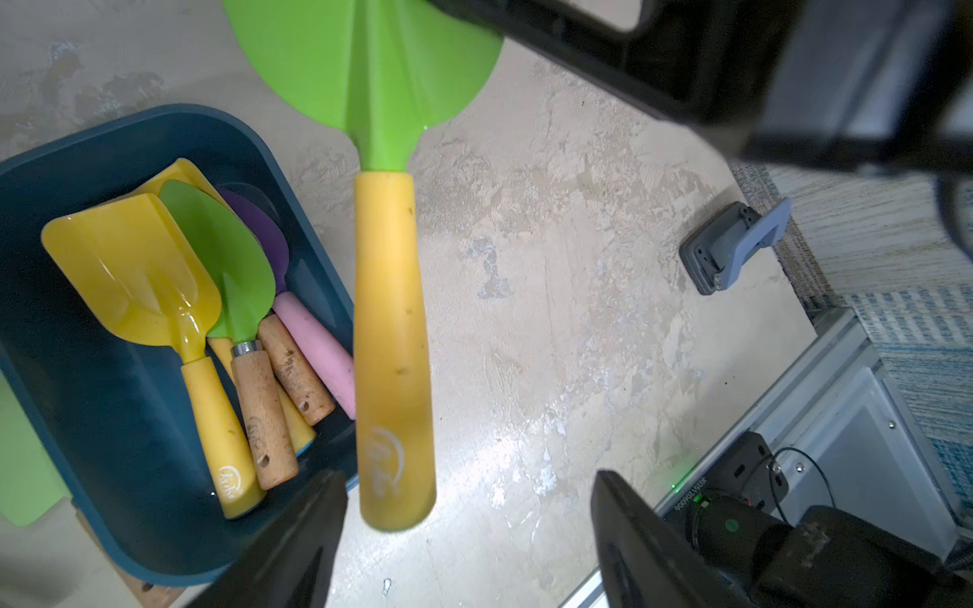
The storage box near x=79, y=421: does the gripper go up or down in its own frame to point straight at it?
down
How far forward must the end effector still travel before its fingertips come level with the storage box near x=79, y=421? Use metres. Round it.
roughly 0.08 m
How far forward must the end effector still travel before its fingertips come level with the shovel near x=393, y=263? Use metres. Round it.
roughly 0.03 m
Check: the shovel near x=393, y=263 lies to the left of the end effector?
yes
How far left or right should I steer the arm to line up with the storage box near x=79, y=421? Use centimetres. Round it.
left: 22 cm
